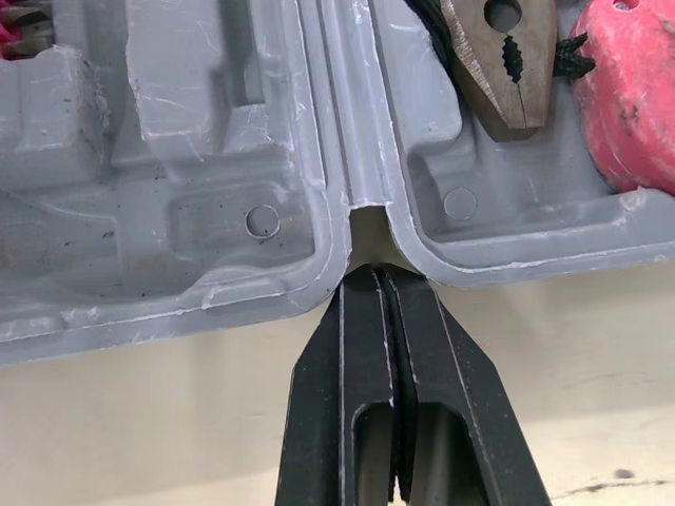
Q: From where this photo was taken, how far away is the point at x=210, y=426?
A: 11.6cm
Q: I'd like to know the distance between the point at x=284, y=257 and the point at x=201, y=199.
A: 2.7cm
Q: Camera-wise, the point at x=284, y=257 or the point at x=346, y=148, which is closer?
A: the point at x=346, y=148
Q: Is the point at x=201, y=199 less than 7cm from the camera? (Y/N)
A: N
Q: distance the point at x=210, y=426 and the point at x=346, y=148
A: 8.6cm
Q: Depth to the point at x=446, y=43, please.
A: 9.5cm
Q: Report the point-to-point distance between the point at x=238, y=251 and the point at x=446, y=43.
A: 7.2cm
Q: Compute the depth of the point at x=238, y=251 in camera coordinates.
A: 10.9cm
